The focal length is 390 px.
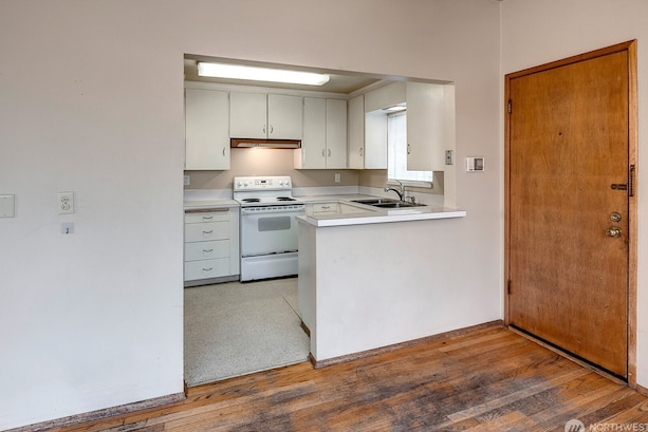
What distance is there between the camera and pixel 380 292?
274cm

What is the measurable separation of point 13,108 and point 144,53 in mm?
660

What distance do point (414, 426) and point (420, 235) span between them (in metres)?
1.32

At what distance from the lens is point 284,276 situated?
467 cm

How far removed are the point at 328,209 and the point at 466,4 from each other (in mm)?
2701

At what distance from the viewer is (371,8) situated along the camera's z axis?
2582 mm

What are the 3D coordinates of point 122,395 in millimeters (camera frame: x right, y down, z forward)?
(-1095, 975, 2102)

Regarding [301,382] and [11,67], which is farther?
[301,382]

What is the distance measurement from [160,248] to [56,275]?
0.50 meters

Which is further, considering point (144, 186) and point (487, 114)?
point (487, 114)

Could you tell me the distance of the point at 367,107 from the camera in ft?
15.6

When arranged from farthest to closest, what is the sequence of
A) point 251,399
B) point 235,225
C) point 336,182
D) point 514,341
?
point 336,182, point 235,225, point 514,341, point 251,399

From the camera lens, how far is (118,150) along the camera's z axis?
2033 millimetres

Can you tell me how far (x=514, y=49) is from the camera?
2.93m

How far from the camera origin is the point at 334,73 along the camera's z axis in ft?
8.40

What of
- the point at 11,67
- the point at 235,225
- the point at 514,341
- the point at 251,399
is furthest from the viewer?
the point at 235,225

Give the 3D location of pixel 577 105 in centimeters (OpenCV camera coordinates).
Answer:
(163, -71, 251)

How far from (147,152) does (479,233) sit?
7.99ft

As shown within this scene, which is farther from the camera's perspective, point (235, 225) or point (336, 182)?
point (336, 182)

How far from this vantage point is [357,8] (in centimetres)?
254

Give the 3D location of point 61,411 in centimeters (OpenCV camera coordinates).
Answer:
(-135, 101, 200)

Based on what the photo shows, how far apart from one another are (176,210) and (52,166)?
610 millimetres

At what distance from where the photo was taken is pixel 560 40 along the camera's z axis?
260 cm
